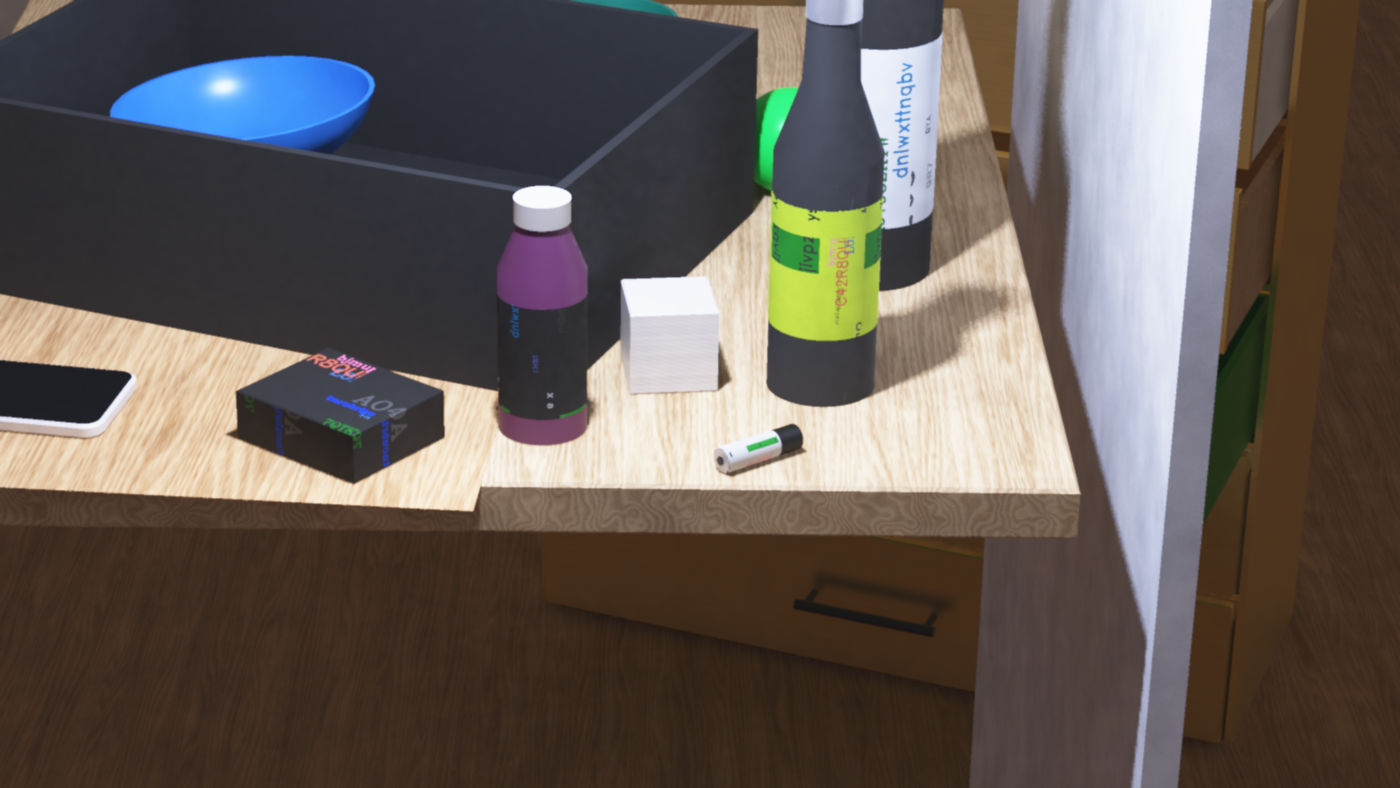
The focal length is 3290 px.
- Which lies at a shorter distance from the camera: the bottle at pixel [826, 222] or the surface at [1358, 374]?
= bottle at pixel [826, 222]
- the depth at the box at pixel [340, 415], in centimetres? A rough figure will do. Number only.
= 171
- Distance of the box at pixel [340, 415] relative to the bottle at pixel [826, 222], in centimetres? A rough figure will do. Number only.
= 28
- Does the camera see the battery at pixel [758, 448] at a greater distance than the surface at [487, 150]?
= no
